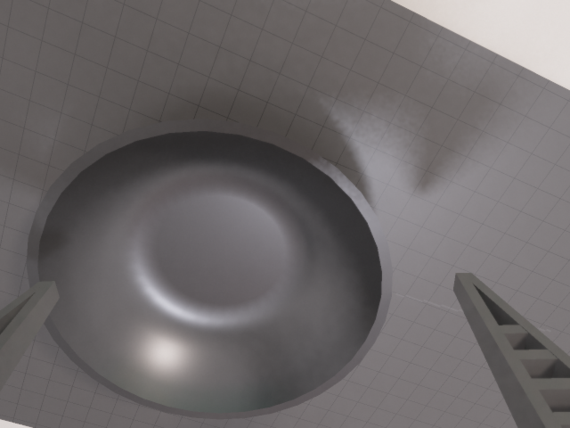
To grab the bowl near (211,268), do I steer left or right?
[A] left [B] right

A

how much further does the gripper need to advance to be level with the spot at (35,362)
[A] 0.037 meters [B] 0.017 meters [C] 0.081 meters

A

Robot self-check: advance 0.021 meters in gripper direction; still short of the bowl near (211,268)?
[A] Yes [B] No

A

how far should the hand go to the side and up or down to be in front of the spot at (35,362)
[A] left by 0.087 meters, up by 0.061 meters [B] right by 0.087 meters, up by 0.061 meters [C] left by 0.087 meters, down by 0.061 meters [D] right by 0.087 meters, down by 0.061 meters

C

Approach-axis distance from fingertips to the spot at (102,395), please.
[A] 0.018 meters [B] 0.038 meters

B

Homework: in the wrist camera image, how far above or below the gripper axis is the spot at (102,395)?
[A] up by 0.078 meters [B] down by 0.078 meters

B

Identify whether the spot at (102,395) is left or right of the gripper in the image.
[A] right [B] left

B

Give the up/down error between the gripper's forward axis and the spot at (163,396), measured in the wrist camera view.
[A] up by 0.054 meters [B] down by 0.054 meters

B

